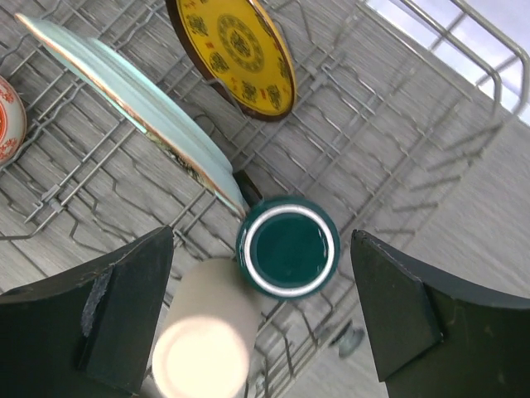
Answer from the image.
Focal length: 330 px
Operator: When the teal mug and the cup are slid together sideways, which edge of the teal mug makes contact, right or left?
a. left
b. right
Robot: a
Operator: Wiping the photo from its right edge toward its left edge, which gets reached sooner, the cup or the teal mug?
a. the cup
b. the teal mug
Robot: b
